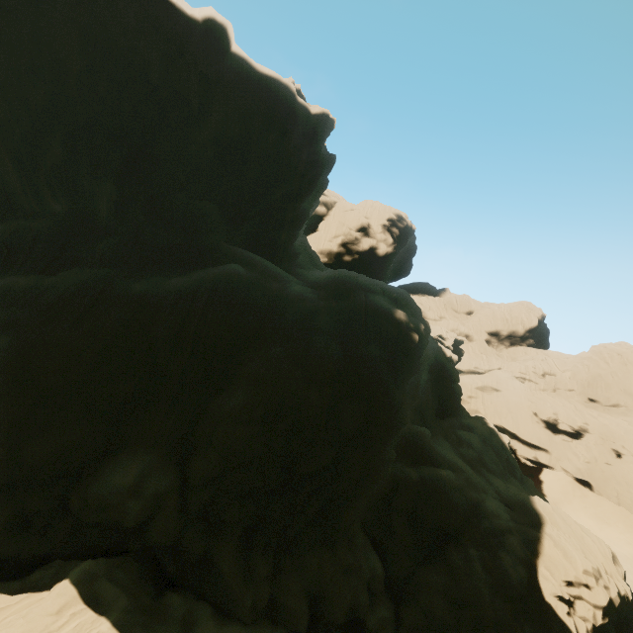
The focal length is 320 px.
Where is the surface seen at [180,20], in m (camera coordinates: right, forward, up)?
(-10.03, 23.34, 21.85)

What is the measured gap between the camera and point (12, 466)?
628 inches

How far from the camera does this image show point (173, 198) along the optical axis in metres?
24.6

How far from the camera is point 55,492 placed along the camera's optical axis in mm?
16672

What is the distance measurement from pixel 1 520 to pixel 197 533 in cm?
924

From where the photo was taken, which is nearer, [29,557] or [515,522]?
[29,557]

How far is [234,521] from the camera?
17984 millimetres

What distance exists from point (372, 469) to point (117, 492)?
15.2 meters

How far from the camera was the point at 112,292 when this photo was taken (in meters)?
22.8

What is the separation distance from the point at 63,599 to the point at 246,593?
29.6 feet

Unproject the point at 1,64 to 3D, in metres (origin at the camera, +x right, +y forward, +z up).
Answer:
(-18.37, 18.45, 14.68)

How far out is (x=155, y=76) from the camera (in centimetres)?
2308

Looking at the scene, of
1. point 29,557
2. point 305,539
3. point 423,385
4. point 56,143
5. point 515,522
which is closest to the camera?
point 29,557

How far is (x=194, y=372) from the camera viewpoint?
882 inches

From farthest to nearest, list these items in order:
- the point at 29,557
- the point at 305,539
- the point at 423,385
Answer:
1. the point at 423,385
2. the point at 305,539
3. the point at 29,557

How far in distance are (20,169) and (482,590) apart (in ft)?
136

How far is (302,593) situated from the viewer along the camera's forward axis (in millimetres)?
18562

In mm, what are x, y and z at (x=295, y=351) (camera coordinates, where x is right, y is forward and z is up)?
(-1468, 21844, -2423)

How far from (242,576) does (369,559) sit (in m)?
9.11

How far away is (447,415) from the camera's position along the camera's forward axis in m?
40.3

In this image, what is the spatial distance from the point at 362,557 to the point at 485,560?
8.19 meters

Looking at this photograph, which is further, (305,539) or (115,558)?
(305,539)

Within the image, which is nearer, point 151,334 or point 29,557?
point 29,557
